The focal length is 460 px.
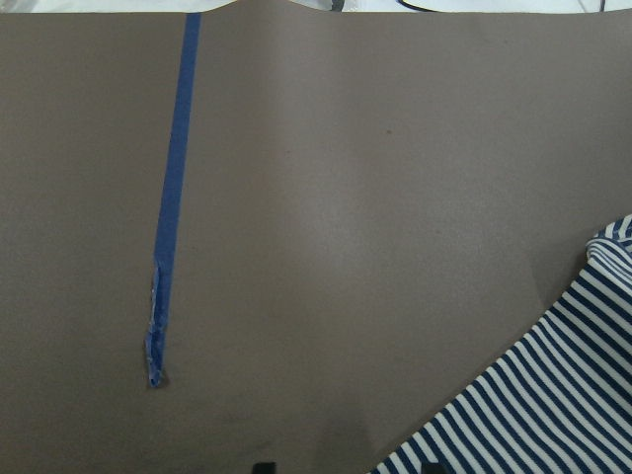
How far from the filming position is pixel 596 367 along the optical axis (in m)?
0.20

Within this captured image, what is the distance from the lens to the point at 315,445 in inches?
7.13

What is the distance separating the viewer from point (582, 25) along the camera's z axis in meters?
0.33

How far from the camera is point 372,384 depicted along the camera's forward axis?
0.20 metres

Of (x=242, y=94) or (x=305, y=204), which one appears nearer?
(x=305, y=204)

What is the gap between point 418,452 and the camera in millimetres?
180

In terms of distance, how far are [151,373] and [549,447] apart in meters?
0.16

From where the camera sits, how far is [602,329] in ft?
0.66

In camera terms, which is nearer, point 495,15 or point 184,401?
point 184,401

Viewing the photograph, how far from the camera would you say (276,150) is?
25.9 cm

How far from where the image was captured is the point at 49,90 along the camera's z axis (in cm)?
27.8

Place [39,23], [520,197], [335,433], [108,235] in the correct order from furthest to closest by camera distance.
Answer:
[39,23], [520,197], [108,235], [335,433]

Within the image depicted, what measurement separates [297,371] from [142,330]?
71 millimetres

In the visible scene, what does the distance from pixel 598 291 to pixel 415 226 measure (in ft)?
0.28

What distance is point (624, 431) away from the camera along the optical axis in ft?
0.61

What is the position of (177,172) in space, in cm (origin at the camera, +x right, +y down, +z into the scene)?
(-7.5, -3.6, 24.9)

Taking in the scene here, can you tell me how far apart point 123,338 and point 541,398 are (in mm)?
181

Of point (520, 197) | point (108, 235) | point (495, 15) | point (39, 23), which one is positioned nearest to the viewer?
point (108, 235)

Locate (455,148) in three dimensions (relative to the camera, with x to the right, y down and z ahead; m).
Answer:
(0.081, -0.053, 0.266)

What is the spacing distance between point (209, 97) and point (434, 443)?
0.732 ft

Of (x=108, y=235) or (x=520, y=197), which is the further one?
(x=520, y=197)

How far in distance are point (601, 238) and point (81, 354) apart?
9.73 inches

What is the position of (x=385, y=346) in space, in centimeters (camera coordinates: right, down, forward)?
(3.1, 4.7, 20.3)
